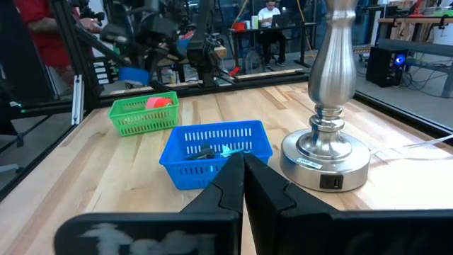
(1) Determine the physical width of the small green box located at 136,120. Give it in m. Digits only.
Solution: 0.142
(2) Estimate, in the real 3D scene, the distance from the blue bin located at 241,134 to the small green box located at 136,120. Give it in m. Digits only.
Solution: 0.250
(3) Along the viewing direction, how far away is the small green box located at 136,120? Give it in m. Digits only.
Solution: 0.509
